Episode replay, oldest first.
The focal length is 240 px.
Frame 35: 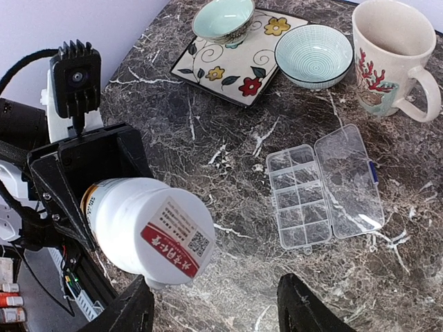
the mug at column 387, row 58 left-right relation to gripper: Right.
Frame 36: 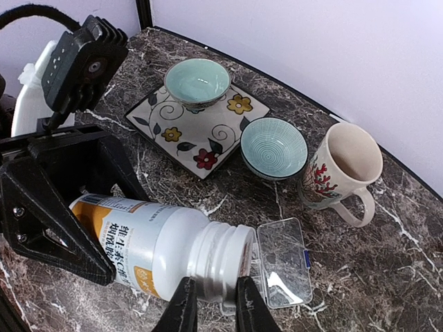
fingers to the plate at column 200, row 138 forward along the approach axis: 13.3 inches.
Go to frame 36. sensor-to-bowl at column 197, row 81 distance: 17.2 inches.
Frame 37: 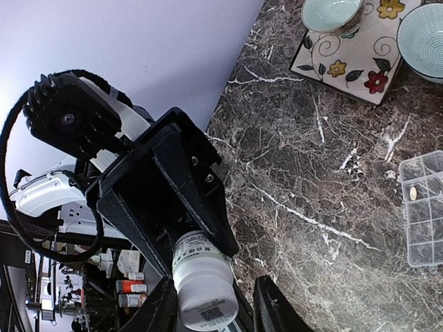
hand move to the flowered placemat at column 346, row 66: Right 8.2 inches, up 3.8 inches, forward 11.6 inches.
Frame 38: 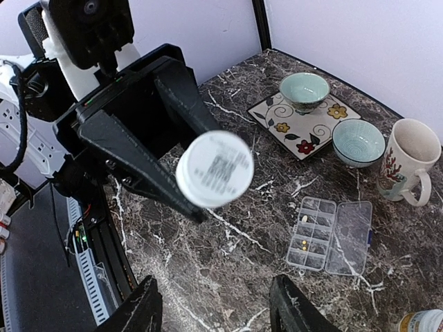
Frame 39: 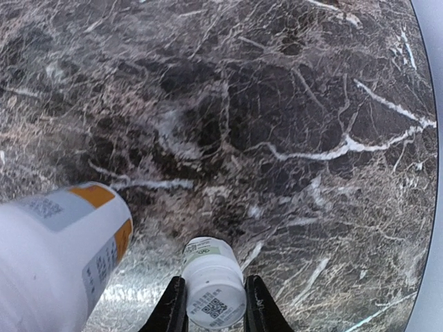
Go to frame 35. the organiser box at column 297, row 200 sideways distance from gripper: Right 4.2 inches.
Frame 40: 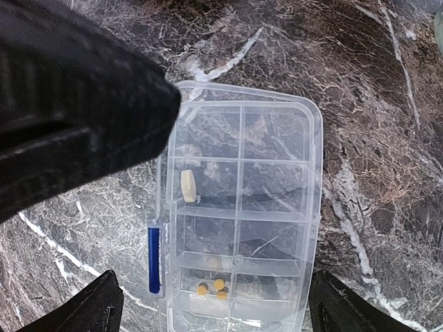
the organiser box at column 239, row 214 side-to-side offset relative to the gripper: Right 0.5 inches.
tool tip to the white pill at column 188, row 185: 2.1 inches.
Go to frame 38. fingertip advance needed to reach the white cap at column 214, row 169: 0.5 inches.
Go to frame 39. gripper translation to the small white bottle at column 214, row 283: Left 0.0 inches, up 0.5 inches, back 0.3 inches.
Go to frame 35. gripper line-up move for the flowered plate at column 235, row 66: Right 1.4 inches, up 3.1 inches.
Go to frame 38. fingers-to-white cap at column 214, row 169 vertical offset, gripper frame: Up 2.0 inches.
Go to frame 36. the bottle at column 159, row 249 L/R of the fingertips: Left.
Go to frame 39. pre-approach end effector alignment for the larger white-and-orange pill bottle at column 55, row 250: Left 1.7 inches, up 1.8 inches.
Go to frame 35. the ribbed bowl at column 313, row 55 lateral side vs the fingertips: Right.
